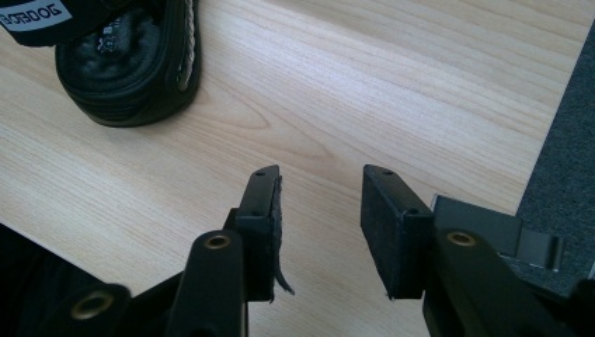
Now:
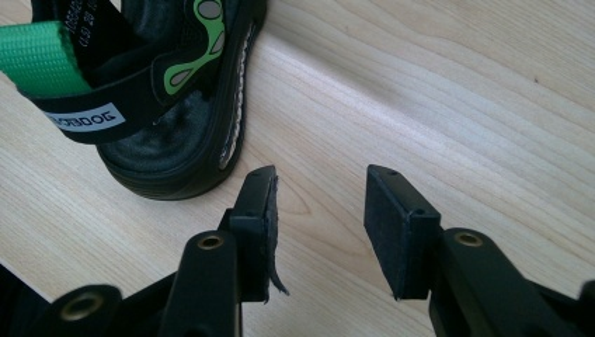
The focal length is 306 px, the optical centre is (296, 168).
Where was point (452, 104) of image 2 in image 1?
[390, 13]
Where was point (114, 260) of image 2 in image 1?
[91, 194]
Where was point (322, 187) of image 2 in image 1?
[278, 102]
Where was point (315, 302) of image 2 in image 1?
[283, 206]
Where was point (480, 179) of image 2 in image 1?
[423, 75]
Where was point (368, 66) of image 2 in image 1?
out of view
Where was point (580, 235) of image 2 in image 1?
[516, 113]
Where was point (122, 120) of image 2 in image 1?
[69, 15]
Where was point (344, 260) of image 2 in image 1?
[306, 164]
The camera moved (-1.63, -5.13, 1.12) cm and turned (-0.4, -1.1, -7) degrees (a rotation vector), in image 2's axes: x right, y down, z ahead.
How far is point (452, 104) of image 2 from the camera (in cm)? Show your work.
In image 1: (390, 13)
Lens distortion: small
With the camera's turn undone = (390, 13) rotated by (0.4, 1.1, 7) degrees = (415, 22)
Disparity in y = 22 - 104 = -82 px
Pixels from centre = 22 - 168 = -146 px
Depth = (focal length × move down - pixels from centre × move ahead) / disparity = (306 × (-5.13) - (-146) × 1.12) / (-82) = (-1569.78 - (-163.52)) / (-82) = -1406.26 / (-82) = 17.1 cm
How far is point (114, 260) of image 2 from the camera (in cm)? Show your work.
In image 1: (91, 194)
Lens distortion: small
With the camera's turn undone = (91, 194) rotated by (0.4, 1.1, 7) degrees = (98, 167)
Disparity in y = 167 - 260 = -93 px
Pixels from centre = 167 - 168 = -1 px
Depth = (focal length × move down - pixels from centre × move ahead) / disparity = (306 × (-5.13) - (-1) × 1.12) / (-93) = (-1569.78 - (-1.12)) / (-93) = -1568.66 / (-93) = 16.9 cm
